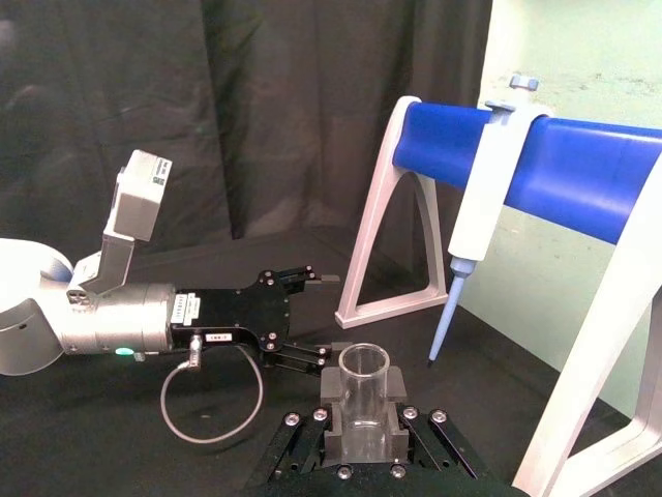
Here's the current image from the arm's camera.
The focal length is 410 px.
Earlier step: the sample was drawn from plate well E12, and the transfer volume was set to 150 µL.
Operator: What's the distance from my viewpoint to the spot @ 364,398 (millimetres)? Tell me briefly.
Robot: Close to 140 mm.
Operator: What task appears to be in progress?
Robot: Robotic laboratory liquid handling
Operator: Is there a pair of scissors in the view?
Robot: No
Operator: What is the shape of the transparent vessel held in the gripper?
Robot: Cylindrical
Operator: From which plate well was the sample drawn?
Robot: The sample was drawn from well E12.
